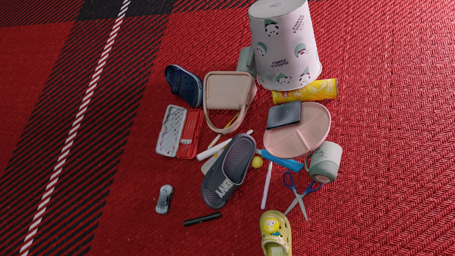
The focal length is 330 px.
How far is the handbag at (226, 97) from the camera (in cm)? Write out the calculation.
Edges: (228, 71), (228, 133)
Real size parallel to the image plane ~ 22.7 cm
Apparent size = 133 - 71 = 62 px
Depth = focal length * real size / apparent size = 330 * 22.7 / 62 = 120.8 cm
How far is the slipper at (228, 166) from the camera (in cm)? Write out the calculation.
Edges: (253, 138), (205, 203)
Real size parallel to the image plane ~ 25.8 cm
Apparent size = sqrt((253 - 205)**2 + (203 - 138)**2) = 81 px
Depth = focal length * real size / apparent size = 330 * 25.8 / 81 = 105.1 cm
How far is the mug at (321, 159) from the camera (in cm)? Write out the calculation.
Edges: (324, 141), (324, 183)
Real size parallel to the image plane ~ 12.7 cm
Apparent size = 183 - 141 = 42 px
Depth = focal length * real size / apparent size = 330 * 12.7 / 42 = 99.8 cm
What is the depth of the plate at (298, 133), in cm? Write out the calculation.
Edges: (270, 154), (328, 110)
Real size parallel to the image plane ~ 23.2 cm
Apparent size = sqrt((328 - 270)**2 + (154 - 110)**2) = 73 px
Depth = focal length * real size / apparent size = 330 * 23.2 / 73 = 104.9 cm
